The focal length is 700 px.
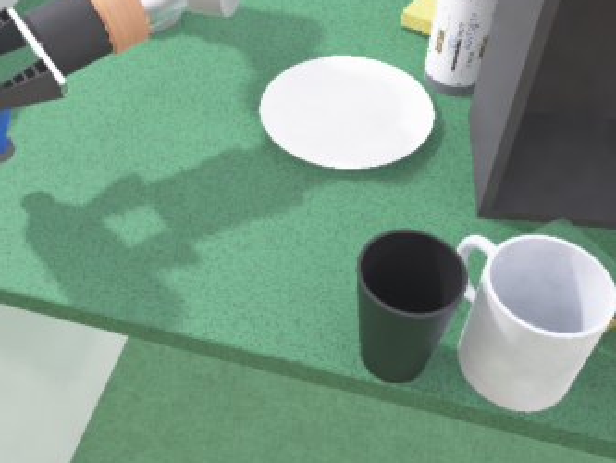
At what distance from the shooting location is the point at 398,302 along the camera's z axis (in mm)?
598

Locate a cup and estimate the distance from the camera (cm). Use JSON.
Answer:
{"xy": [407, 286], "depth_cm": 58.2}

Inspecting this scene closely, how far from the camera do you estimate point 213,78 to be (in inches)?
32.92

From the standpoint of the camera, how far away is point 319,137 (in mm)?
767

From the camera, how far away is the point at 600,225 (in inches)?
27.51

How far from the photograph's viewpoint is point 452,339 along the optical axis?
0.617 m

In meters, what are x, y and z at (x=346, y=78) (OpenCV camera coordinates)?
(0.045, -0.181, 0.830)

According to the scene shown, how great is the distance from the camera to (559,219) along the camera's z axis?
0.673m

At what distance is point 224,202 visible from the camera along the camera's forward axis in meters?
0.707

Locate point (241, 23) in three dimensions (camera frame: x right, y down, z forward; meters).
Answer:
(-0.088, -0.276, 0.913)

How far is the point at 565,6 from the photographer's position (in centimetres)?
69.1

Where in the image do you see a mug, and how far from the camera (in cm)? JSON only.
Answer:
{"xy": [541, 299], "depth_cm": 60.1}

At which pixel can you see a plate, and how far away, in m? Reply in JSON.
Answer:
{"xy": [346, 112], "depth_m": 0.796}

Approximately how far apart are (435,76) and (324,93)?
0.418ft
